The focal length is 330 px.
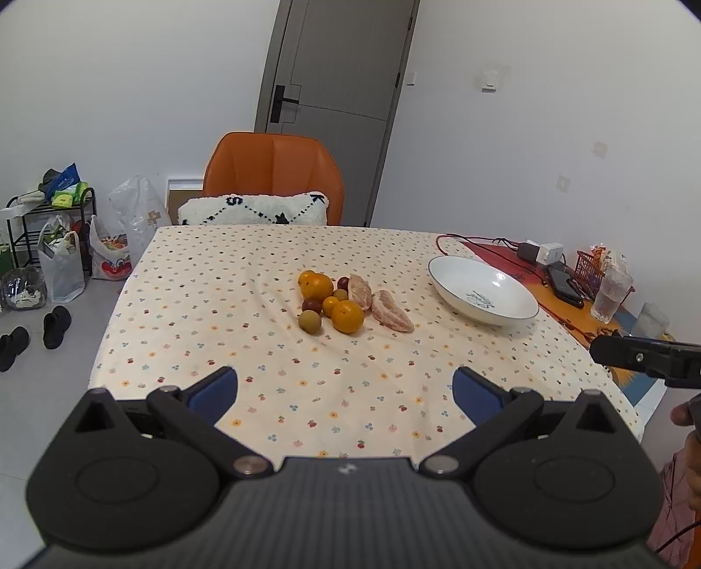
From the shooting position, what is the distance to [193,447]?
0.213ft

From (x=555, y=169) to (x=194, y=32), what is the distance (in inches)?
75.57

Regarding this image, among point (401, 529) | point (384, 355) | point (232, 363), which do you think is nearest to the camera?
point (401, 529)

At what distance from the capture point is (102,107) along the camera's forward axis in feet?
4.05

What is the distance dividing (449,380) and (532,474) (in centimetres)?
31.0

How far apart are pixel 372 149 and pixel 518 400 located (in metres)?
2.18

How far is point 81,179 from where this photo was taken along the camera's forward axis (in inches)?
54.49

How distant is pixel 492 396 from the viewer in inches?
4.01

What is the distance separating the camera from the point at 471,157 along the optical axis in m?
1.35

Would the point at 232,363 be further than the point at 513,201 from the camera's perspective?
No

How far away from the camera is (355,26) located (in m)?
1.51

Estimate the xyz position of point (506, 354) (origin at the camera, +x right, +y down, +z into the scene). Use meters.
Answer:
(0.223, 0.087, 0.411)

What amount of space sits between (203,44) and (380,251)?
1697 mm

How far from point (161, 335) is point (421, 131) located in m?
1.79

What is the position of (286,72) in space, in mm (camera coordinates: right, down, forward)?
(-348, -1275, 1558)

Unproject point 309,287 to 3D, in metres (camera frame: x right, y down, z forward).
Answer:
(-0.047, -0.007, 0.416)

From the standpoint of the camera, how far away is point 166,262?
17.76 inches

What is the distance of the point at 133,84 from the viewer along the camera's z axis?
125.2 cm

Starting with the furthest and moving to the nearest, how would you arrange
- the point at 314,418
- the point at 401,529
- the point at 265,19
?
1. the point at 265,19
2. the point at 314,418
3. the point at 401,529

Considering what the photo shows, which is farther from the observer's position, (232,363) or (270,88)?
(270,88)

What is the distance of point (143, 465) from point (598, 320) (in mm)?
824

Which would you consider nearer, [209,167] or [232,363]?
[232,363]
